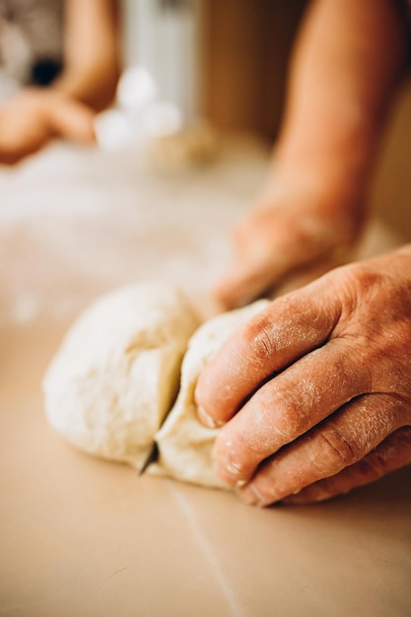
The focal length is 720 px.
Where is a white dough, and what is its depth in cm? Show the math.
Pixel: (183, 416)
Opposite edges: (175, 477), (223, 313)
Size in pixels = √((223 - 175)² + (477 - 313)²) = 171 px
Real size ≈ 7.5 cm
Distance from the camera = focal length · real size / size in pixels = 720 · 7.5 / 171 = 31.6 cm
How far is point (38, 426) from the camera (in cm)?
35.3
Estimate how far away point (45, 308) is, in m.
0.449
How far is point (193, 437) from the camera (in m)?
0.315
